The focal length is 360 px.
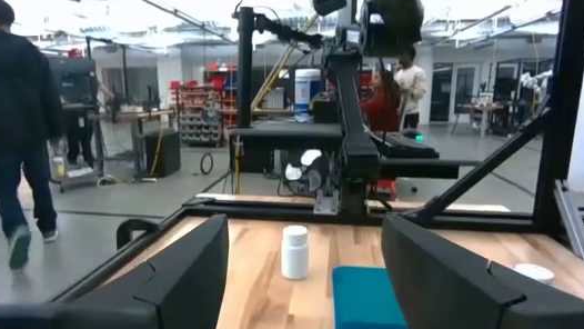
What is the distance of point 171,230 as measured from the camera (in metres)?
0.678

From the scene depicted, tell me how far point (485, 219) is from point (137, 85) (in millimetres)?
4938

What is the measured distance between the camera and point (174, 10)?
15.103 ft

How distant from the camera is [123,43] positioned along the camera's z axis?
183.71 inches

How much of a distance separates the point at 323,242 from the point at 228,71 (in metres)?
4.560

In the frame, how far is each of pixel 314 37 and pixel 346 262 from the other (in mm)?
949

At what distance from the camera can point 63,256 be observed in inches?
85.51

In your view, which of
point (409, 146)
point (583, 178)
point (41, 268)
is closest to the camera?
point (409, 146)

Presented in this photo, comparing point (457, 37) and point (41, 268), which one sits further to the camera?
point (457, 37)

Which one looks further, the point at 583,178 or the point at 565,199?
the point at 583,178

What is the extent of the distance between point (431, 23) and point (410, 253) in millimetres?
4827

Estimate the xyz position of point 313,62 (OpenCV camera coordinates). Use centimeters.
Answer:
(8.4, -40.5, 144.4)

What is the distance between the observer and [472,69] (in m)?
4.444

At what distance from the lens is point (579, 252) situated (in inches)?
22.78

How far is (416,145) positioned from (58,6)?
5.171 meters

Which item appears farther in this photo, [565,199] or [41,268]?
[41,268]

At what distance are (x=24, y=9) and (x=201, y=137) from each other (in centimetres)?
274.7

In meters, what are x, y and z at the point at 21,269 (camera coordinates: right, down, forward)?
(-1.586, 0.615, 2.004)

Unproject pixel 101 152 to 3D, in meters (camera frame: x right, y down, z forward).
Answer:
(-2.051, -0.126, 3.755)

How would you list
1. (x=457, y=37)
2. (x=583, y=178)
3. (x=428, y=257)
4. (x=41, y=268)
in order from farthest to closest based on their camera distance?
(x=457, y=37)
(x=583, y=178)
(x=41, y=268)
(x=428, y=257)

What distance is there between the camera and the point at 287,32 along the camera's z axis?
1215 millimetres

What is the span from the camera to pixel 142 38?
4.703 meters

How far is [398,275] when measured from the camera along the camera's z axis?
3.76 inches
